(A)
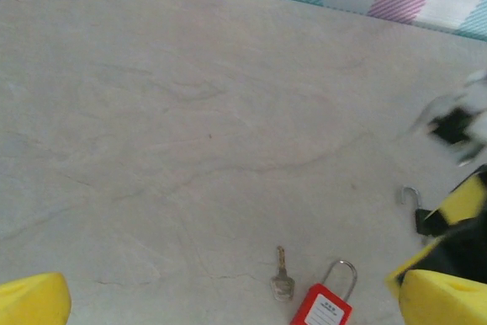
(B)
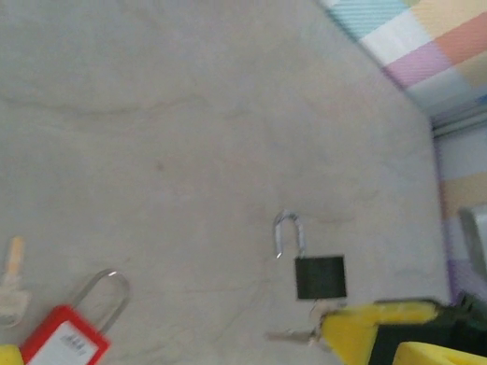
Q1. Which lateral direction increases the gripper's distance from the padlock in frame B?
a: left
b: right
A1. b

